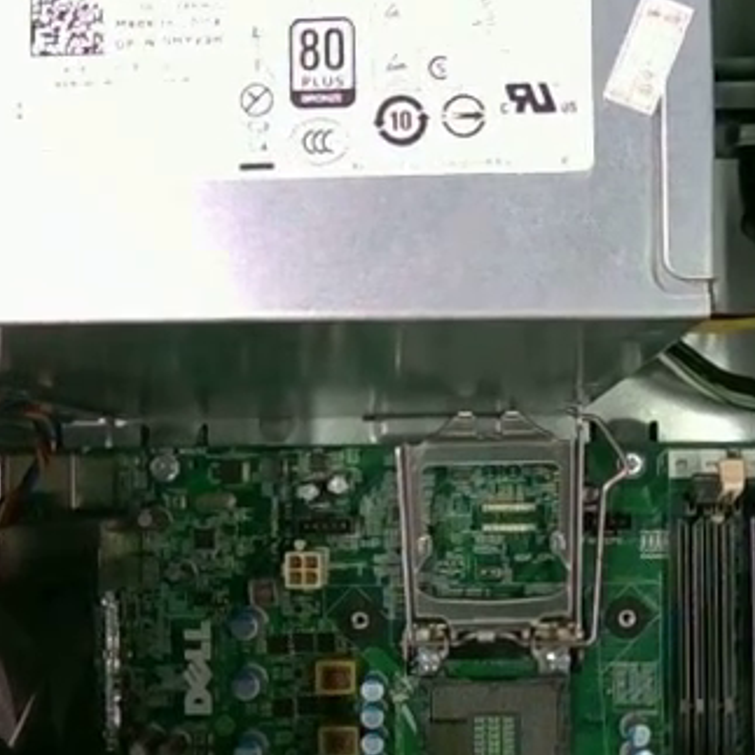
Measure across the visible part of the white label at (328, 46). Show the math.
Physical span ≈ 7.6 cm
Endpoints: (15, 46), (590, 46)
Span in the image = 590 - 15 = 575 px
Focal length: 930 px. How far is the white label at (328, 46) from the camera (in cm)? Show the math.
Depth = focal length × physical span / span in the image = 930 × 7.6 / 575 = 12.3 cm
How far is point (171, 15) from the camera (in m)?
0.121
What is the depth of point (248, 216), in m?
0.121
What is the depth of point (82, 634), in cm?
20.7
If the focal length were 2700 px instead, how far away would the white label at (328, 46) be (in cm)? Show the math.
Depth = focal length × physical span / span in the image = 2700 × 7.6 / 575 = 35.7 cm
